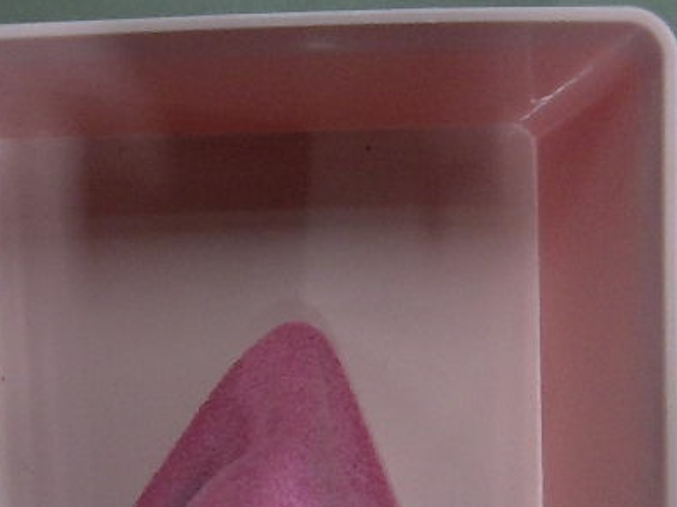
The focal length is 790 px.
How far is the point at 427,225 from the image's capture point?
1.065 feet

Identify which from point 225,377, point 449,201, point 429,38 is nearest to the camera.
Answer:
point 429,38

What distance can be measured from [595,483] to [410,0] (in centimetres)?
19.9

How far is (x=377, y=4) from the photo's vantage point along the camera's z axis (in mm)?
328

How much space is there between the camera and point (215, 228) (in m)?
0.321

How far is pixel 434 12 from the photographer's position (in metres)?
0.225

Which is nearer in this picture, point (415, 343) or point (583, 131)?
point (583, 131)

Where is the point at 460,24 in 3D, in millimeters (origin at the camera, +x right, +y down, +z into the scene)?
(34, -63, 226)

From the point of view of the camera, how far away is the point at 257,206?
1.056ft

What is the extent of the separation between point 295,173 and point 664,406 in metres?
0.165

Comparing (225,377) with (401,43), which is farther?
(225,377)

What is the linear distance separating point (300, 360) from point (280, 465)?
51mm

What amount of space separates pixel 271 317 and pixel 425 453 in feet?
0.277

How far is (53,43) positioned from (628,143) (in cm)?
17.2

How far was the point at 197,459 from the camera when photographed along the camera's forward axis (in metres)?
0.302

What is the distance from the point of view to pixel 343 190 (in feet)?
1.061

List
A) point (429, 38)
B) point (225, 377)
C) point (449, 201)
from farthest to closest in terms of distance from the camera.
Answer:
point (449, 201), point (225, 377), point (429, 38)

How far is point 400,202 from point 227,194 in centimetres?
7.0

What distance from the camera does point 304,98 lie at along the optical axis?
28.4cm

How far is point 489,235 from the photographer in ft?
1.067

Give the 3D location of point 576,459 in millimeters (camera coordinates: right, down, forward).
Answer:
(87, 76, 289)

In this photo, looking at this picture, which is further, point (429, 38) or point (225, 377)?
point (225, 377)

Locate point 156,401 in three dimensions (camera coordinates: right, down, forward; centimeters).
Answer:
(-7.4, 6.1, 31.8)
